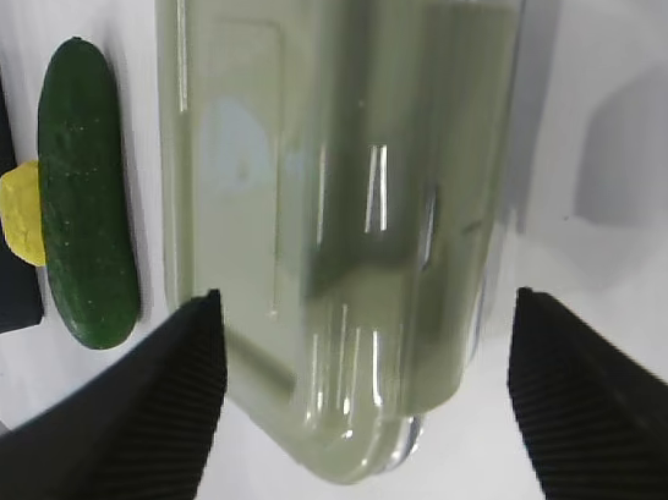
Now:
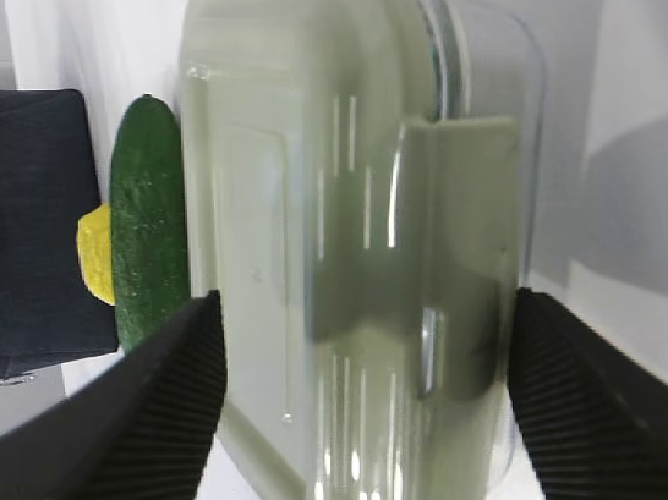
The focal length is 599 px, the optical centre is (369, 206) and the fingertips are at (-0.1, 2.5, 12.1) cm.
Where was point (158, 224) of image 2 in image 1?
[91, 171]
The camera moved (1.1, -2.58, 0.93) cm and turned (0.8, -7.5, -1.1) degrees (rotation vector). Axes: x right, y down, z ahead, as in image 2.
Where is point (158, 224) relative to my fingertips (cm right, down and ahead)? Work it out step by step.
Same point in image 1: (91, 171)
Lens distortion: small
Without the rotation = (91, 171) rotated by (-0.8, 7.5, 1.1) degrees = (182, 177)
Shift in y = 177 - 224 = -47 px
Pixels from centre = 177 - 206 = -29 px
Depth = (focal length * move down - pixels from centre * move ahead) / shift = (599 * (-2.58) - (-29) * 0.93) / (-47) = (-1545.42 - (-26.97)) / (-47) = -1518.45 / (-47) = 32.3 cm
Right of the camera = (x - centre x) * depth / focal length = (158 - 369) * 32.3 / 599 = -11.4 cm
Down from the camera = (y - centre y) * depth / focal length = (224 - 206) * 32.3 / 599 = 1.0 cm
Offset = (right, down, depth) - fingertips = (-11.4, 1.0, 32.3) - (-0.1, 2.5, 12.1) = (-11.3, -1.5, 20.2) cm
Between the fingers? no
